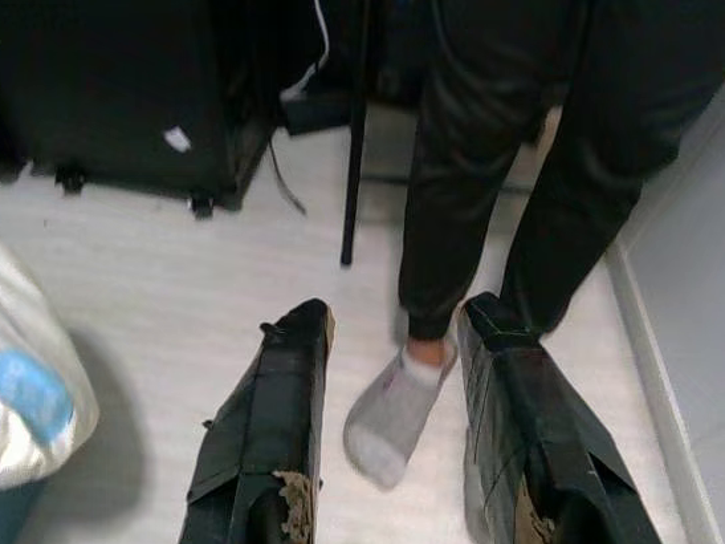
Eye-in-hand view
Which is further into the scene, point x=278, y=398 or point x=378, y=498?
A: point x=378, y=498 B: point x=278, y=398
A: point x=378, y=498
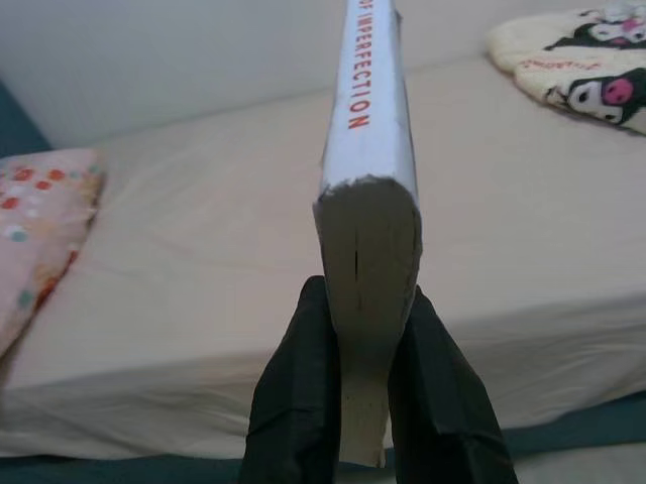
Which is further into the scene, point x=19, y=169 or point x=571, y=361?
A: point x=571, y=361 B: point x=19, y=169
B: point x=19, y=169
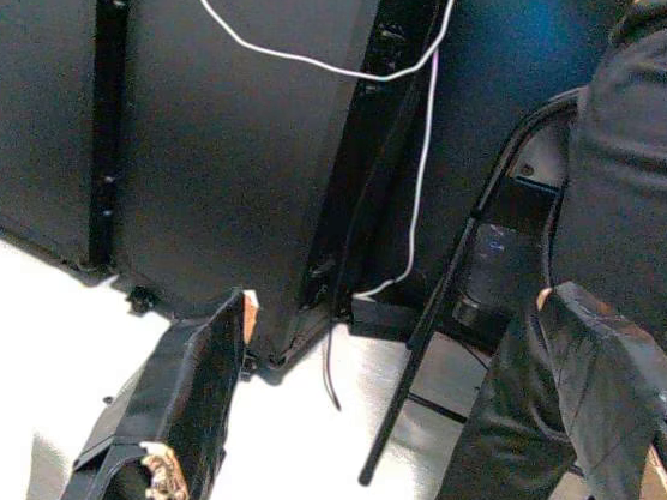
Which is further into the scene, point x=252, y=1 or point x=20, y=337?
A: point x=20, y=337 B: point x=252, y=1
A: point x=20, y=337
